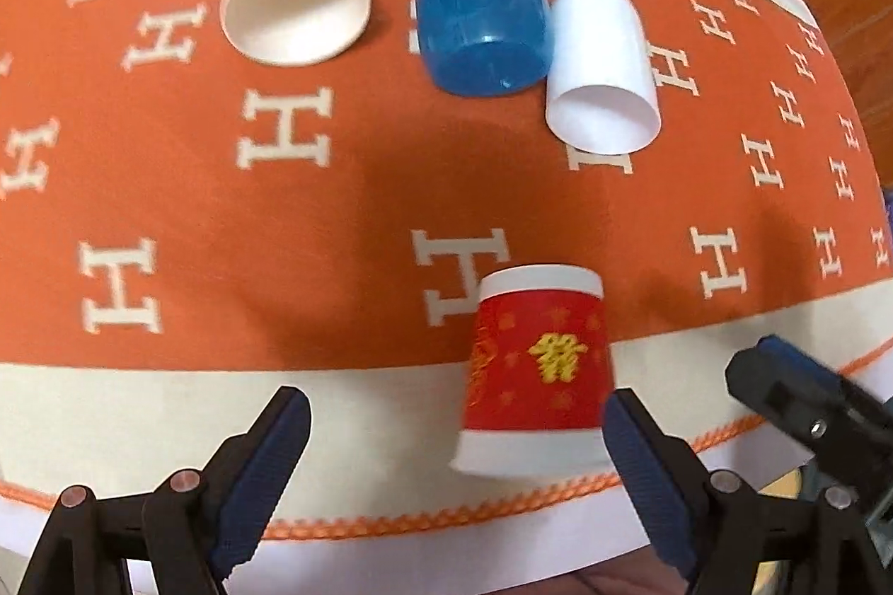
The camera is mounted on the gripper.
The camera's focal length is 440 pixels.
Is the red paper cup @ 541,382 narrow enough for fingers limited to a 77 millimetres opening? -> yes
Which direction in the image, down or up, should the red paper cup @ 541,382 be moved toward the blue translucent cup @ 482,8? -> up
